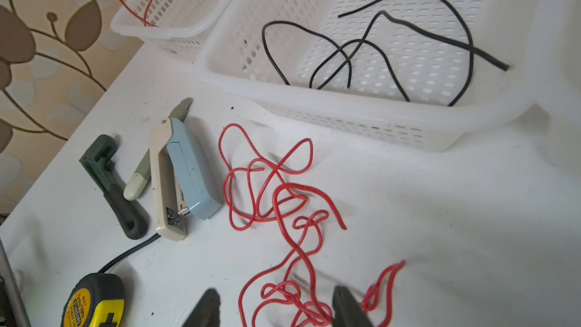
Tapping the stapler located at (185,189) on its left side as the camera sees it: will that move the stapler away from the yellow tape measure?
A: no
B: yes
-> B
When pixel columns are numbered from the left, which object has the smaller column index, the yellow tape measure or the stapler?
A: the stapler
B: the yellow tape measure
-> B
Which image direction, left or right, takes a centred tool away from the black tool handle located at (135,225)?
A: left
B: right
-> B
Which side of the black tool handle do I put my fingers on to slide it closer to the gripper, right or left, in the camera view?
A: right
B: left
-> B
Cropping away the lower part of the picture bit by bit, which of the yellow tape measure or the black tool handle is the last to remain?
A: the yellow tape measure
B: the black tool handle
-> B
